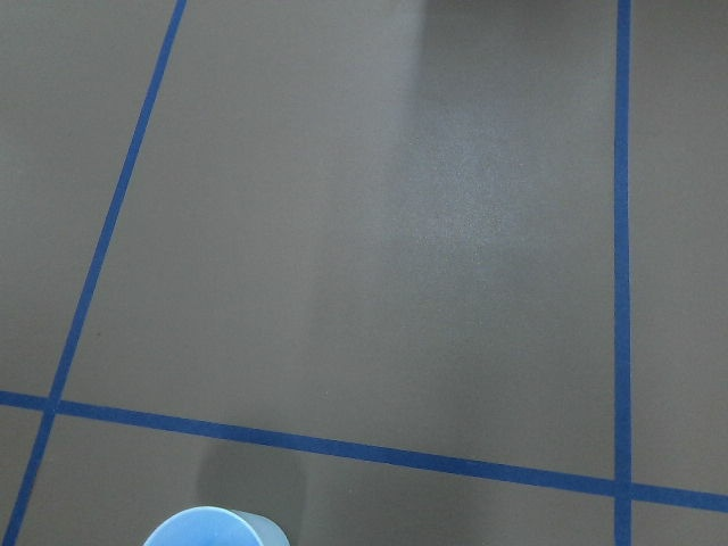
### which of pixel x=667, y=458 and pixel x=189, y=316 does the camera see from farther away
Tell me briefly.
Looks like pixel x=189, y=316.

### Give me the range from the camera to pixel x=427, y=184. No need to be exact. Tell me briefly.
Looks like 41 cm.

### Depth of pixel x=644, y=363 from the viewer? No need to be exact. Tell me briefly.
That's 35 cm.

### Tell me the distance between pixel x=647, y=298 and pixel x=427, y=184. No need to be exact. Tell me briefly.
About 18 cm.

